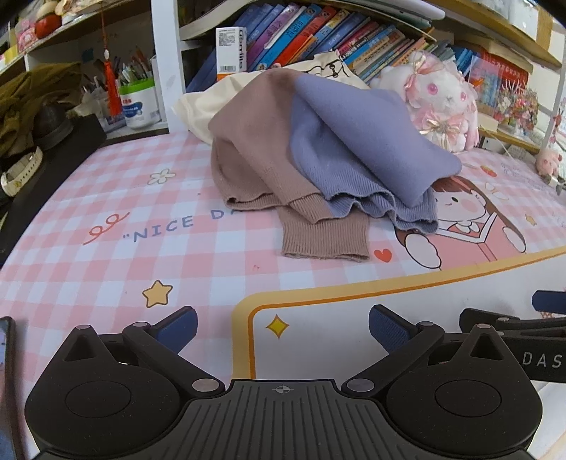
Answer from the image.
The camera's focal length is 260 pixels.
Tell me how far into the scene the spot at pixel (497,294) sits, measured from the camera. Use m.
Somewhere near 0.181 m.
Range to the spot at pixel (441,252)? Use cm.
Depth: 21.9 cm.
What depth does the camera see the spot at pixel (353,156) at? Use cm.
The camera is 27.5 cm from the spot at pixel (353,156).
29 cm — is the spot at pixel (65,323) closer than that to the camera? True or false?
true
